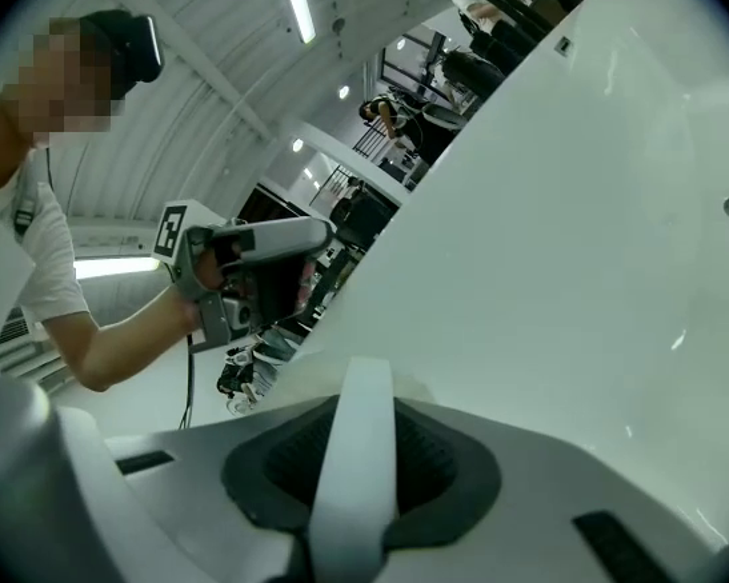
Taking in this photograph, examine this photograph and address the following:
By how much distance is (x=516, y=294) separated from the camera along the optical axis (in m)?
0.176

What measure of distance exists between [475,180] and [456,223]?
5.3 cm

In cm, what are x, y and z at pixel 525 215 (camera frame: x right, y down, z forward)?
(16.9, -8.1, 17.1)

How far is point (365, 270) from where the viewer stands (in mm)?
208

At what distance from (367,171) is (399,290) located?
2746 mm

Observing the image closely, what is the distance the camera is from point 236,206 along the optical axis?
252.4cm

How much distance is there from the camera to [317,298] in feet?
7.314

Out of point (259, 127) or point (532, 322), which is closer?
point (532, 322)

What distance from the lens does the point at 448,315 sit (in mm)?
188

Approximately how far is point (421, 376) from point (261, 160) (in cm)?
325.1

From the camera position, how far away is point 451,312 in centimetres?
18.7

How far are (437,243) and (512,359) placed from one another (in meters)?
0.142

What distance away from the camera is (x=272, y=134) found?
2.227 metres

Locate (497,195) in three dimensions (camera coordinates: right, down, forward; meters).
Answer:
(0.137, -0.100, 0.175)

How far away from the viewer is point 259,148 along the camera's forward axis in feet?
7.689

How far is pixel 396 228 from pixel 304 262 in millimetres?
100

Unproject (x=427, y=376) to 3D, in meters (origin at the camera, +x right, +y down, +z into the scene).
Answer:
(0.063, 0.087, 0.191)

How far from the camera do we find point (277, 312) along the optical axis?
211 mm

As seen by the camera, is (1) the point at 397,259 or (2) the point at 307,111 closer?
(1) the point at 397,259

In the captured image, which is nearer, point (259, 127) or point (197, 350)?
point (197, 350)
